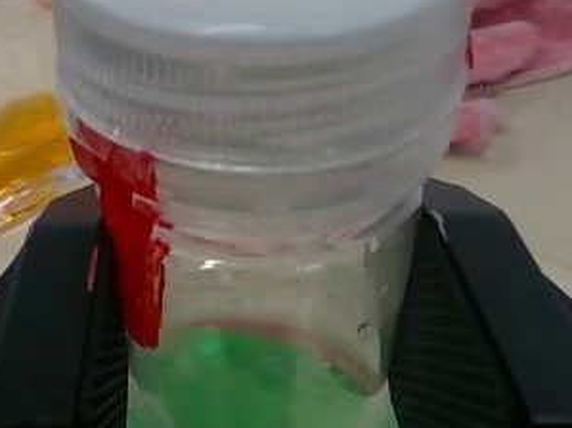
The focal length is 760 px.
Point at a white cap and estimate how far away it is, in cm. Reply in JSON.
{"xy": [247, 41], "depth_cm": 5.8}
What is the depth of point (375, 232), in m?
0.069
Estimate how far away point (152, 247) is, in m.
0.069
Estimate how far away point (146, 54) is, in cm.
6.0
